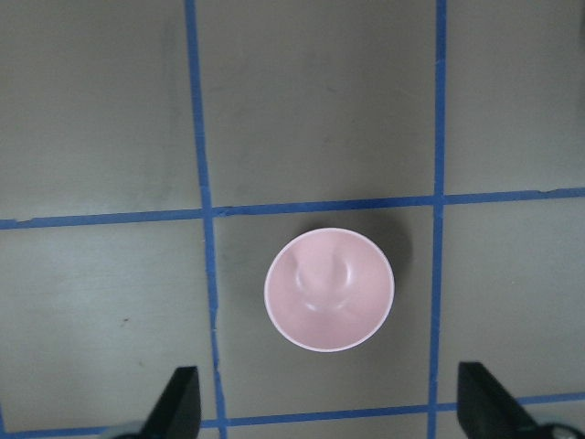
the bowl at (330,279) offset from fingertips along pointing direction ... 27.8 centimeters.
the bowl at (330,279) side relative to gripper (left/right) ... Right.
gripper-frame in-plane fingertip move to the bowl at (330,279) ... Right: 2.3 centimeters; down: 3.2 centimeters.
